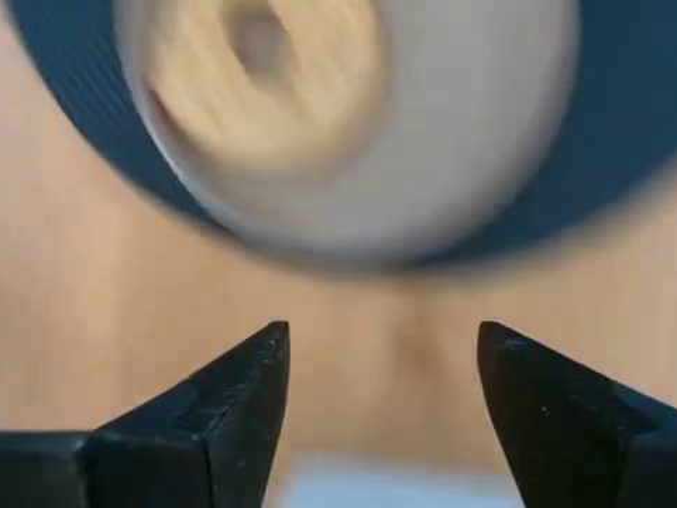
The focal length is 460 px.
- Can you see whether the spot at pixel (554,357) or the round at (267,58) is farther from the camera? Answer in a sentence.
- Depth comparison of the spot at pixel (554,357) and the round at (267,58): the farther is the round at (267,58).
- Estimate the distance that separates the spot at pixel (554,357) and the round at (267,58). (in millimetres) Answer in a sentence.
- The segment joining the spot at pixel (554,357) and the round at (267,58) has a length of 174 mm.
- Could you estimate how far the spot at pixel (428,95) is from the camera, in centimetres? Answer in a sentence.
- The spot at pixel (428,95) has a depth from the camera of 20.7 cm.
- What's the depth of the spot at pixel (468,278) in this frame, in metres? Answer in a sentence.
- The range from the camera to the spot at pixel (468,278) is 0.223 m.
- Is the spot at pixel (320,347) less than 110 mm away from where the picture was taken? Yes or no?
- No.
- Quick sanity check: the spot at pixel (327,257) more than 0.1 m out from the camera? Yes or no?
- Yes.
